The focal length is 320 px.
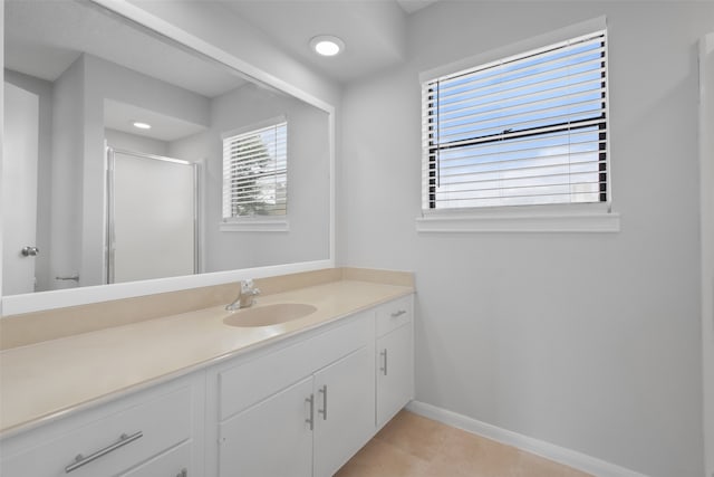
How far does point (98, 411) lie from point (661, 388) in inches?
82.1

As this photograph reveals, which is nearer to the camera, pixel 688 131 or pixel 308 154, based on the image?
pixel 688 131

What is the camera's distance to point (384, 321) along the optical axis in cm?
179

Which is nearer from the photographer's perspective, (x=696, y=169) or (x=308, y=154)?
(x=696, y=169)

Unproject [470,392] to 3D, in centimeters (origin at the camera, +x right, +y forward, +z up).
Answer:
(68, 190, -92)

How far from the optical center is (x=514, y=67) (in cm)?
178

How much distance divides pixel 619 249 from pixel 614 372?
0.59 m

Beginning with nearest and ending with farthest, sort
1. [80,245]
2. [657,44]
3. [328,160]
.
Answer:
[80,245] < [657,44] < [328,160]

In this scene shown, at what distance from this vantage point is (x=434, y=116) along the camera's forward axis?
6.74 ft

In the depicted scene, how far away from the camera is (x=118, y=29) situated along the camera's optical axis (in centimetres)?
126

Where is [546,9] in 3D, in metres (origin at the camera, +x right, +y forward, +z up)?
(0.99, 1.66, 1.20)

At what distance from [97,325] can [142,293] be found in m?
0.18

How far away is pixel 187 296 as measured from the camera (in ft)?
4.85

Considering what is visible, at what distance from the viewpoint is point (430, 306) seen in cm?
204

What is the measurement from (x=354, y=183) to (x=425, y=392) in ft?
4.95

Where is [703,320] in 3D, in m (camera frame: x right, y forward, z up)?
(1.43, 1.31, -0.34)

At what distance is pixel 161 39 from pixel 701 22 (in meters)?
2.29

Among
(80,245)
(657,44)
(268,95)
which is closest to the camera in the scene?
(80,245)

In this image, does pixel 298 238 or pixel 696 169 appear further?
pixel 298 238

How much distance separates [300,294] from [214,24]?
149 cm

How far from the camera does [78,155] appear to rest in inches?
46.1

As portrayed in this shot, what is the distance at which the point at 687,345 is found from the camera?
4.46 feet

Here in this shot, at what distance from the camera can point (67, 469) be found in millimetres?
696
